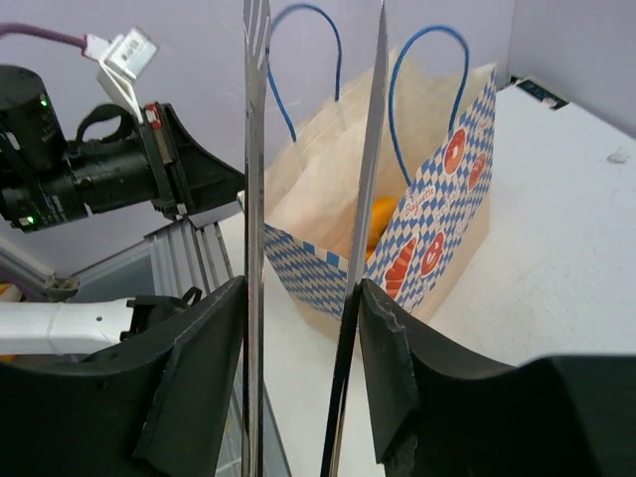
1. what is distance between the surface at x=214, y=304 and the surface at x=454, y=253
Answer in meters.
0.420 metres.
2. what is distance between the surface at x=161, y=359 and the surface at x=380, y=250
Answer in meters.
0.261 metres.
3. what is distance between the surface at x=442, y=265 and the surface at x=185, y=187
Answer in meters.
0.298 metres.
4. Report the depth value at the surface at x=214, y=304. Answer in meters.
0.112 metres.
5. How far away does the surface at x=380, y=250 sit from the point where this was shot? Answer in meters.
0.321 metres.
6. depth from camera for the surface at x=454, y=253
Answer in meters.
0.482 metres.
